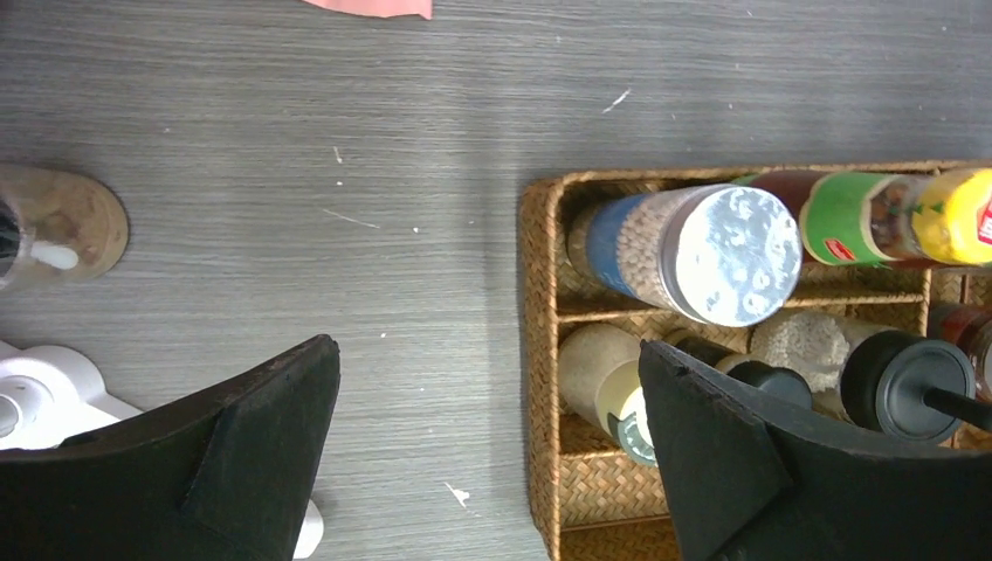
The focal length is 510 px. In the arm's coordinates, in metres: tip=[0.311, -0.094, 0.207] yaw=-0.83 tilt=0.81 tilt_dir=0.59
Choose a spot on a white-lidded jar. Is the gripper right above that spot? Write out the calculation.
White-lidded jar: pixel (694, 248)
Spot straight below the gripper: (447, 289)
Gap right in the picture ≈ 0.087 m
Gap up in the picture ≈ 0.027 m
Picture right, in the arm's axes = (cos(yaw), sin(yaw)) = (cos(-0.83), sin(-0.83)) = (0.675, -0.738)
Picture up, in the arm's axes = (-sin(yaw), cos(yaw)) = (0.738, 0.675)
Move = gap right × picture right + gap up × picture up = 0.087 × (0.675, -0.738) + 0.027 × (0.738, 0.675) = (0.079, -0.046) m
New position = tip + move = (0.311, -0.094) + (0.079, -0.046) = (0.390, -0.140) m
Length of the move = √(0.079² + (-0.046)²) = 0.091 m
Lined up (within 0.02 m)? 0.091 ≥ 0.02, so no
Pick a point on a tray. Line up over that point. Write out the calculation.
Tray: pixel (597, 493)
Spot straight below the gripper: (447, 289)
Gap right in the picture ≈ 0.108 m
Gap up in the picture ≈ -0.153 m
Picture right, in the arm's axes = (cos(yaw), sin(yaw)) = (cos(-0.83), sin(-0.83)) = (0.675, -0.738)
Picture up, in the arm's axes = (-sin(yaw), cos(yaw)) = (0.738, 0.675)
Move = gap right × picture right + gap up × picture up = 0.108 × (0.675, -0.738) + (-0.153) × (0.738, 0.675) = (-0.040, -0.183) m
New position = tip + move = (0.311, -0.094) + (-0.040, -0.183) = (0.271, -0.277) m
Length of the move = √((-0.040)² + (-0.183)²) = 0.187 m
Already lined up (within 0.02 m)? 0.187 ≥ 0.02, so no
